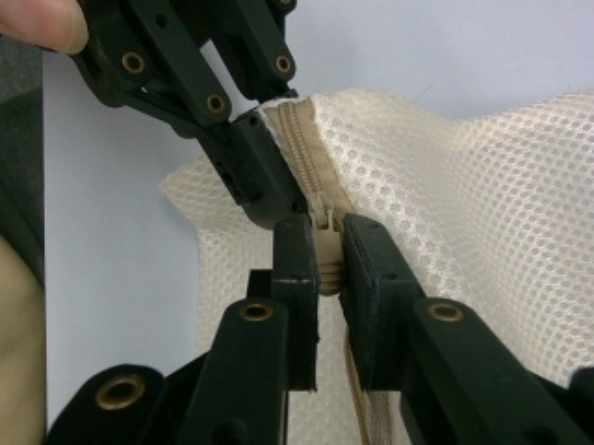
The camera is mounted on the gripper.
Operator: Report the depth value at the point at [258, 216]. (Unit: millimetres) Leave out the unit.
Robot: 126
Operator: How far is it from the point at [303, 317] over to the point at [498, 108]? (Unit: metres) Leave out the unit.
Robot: 0.174
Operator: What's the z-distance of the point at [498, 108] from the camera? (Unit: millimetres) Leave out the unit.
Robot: 199
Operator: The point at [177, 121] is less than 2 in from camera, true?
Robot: no
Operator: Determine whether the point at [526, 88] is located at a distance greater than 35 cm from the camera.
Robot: no
